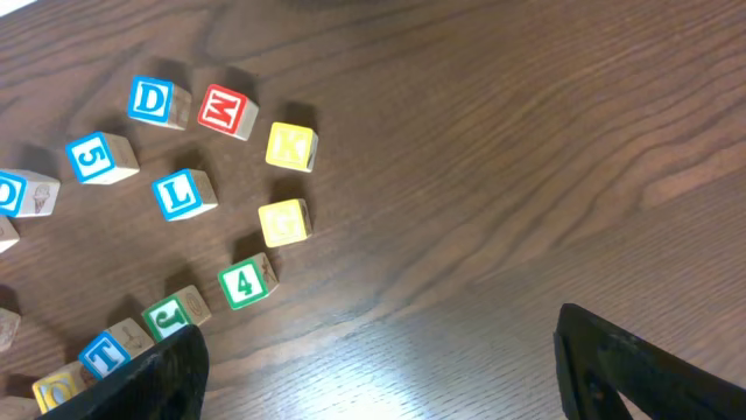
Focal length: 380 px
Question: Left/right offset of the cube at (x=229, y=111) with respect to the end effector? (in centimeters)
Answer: left by 10.3 cm

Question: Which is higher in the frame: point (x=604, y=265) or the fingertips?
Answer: point (x=604, y=265)

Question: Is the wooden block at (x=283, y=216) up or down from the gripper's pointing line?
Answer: down

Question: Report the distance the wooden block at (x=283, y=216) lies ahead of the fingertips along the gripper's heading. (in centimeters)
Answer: approximately 17.7 cm

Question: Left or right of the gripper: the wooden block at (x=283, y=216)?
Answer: left

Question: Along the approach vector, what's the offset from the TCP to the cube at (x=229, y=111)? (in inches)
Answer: approximately 8.1 in

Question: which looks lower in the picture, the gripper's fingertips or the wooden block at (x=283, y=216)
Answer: the gripper's fingertips

